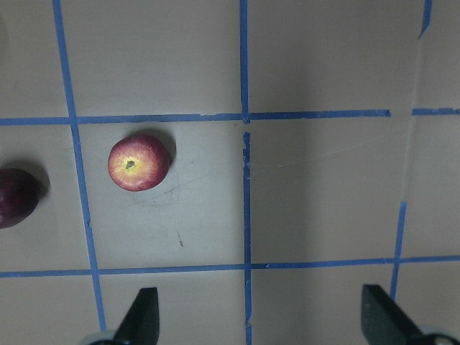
For the maroon apple at (19, 188) to be centred across the width of the image, it must move to the right.
To come in line with the gripper, the red apple at (139, 161) has to travel across the image to the right.
